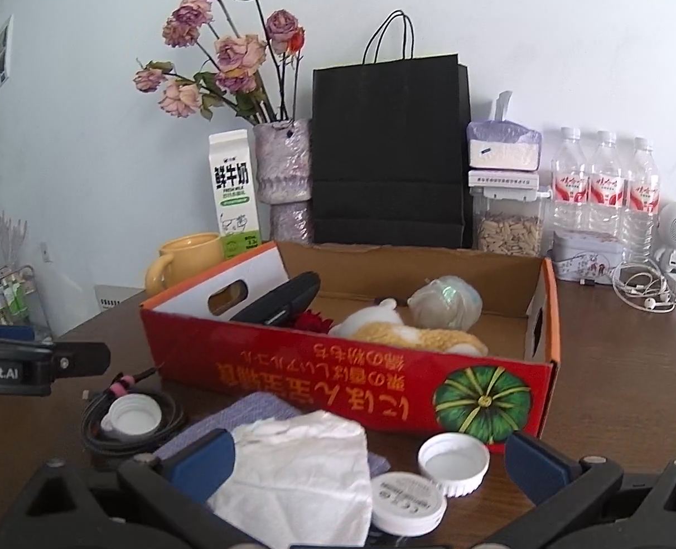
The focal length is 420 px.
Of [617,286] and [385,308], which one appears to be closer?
[385,308]

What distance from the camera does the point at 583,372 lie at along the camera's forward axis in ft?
1.020

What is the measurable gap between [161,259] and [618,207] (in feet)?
2.228

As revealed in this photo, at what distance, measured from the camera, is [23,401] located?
1.088 ft

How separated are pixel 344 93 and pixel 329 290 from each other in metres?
0.345

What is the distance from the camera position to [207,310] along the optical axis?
16.13 inches

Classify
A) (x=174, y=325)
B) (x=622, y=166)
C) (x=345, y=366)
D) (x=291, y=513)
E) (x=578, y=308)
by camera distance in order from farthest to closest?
(x=622, y=166) → (x=578, y=308) → (x=174, y=325) → (x=345, y=366) → (x=291, y=513)

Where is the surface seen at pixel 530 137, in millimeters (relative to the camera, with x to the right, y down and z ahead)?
(261, -200, 514)

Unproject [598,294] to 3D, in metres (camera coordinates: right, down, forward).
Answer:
(0.346, 0.016, 0.476)

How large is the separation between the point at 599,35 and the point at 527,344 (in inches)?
22.39

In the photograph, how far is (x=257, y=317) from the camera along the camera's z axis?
0.336 meters

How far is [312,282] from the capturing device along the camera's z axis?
406 mm

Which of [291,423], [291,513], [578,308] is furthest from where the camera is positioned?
[578,308]

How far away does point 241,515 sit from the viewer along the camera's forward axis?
141 mm

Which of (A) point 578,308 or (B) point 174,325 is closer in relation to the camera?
(B) point 174,325

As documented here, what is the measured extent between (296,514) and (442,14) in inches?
29.92

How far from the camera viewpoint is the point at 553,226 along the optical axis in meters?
0.593

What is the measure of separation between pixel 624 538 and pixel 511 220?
57.8 centimetres

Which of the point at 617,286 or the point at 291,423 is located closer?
the point at 291,423

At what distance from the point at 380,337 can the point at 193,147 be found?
2.765ft

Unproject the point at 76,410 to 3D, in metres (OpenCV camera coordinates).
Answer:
(-0.247, 0.115, 0.315)

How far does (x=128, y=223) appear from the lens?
1.127 meters

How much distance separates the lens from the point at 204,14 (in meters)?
0.552
